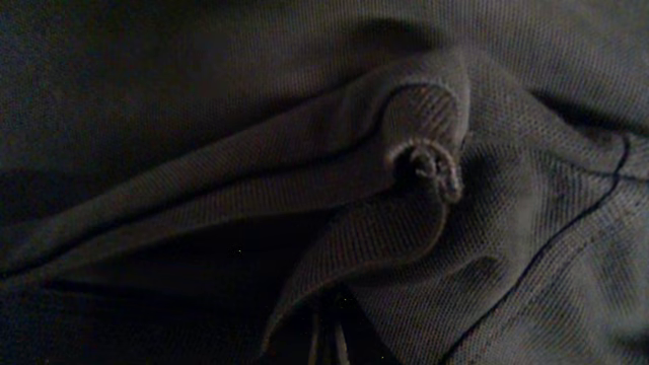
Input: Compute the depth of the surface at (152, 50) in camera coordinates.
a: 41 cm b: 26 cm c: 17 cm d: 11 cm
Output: d: 11 cm
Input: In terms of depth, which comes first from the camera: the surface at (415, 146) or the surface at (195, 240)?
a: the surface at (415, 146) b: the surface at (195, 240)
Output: a: the surface at (415, 146)
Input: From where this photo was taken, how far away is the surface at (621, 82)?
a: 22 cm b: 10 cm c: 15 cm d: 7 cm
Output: b: 10 cm
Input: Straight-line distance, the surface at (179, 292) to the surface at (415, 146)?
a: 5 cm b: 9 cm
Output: b: 9 cm
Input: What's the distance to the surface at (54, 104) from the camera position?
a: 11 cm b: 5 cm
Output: a: 11 cm
